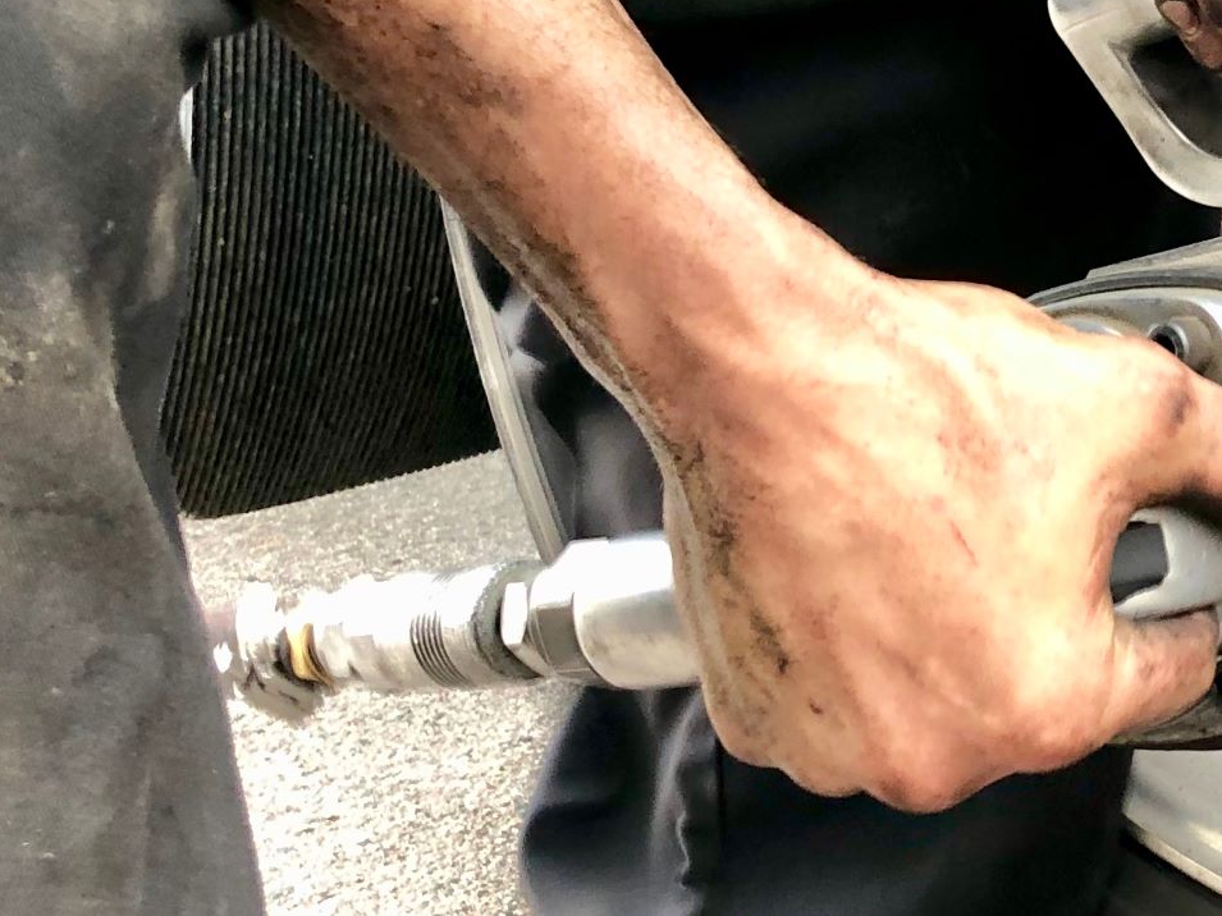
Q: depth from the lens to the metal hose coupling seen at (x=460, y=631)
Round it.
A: About 34 in.
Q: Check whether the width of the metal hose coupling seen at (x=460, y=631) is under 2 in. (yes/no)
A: Yes.
